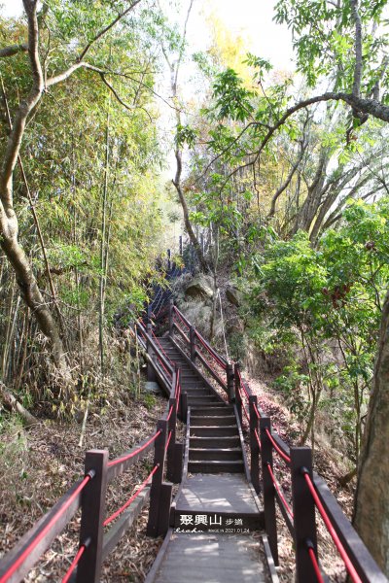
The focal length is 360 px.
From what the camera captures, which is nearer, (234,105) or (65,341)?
(234,105)

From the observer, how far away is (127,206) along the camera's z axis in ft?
19.2

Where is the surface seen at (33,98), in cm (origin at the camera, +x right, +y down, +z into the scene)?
(-149, -178, 330)

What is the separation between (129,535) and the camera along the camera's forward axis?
304 cm

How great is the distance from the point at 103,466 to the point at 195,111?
46.3 feet

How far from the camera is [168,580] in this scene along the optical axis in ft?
7.59

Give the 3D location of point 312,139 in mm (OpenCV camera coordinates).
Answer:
(3664, -4719, 11062)

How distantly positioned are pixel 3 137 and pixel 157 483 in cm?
414

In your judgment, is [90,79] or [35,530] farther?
[90,79]

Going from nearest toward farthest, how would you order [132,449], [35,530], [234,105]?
[35,530] → [132,449] → [234,105]

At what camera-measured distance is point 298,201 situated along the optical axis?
12000 mm

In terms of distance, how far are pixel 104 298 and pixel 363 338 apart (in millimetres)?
3798

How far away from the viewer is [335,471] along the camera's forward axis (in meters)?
5.98

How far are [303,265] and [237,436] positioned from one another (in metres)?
2.81

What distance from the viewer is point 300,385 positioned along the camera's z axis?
26.5 feet

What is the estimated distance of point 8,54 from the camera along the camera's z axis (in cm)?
354

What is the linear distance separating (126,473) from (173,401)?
1.01 m

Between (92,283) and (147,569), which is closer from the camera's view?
(147,569)

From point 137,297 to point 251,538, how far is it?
3.56 m

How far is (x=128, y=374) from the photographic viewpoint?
6.35 metres

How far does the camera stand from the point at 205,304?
11539 mm

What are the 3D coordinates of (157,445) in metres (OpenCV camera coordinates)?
(-0.31, 1.29, 3.00)

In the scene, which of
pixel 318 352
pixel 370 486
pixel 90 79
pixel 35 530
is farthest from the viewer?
pixel 318 352
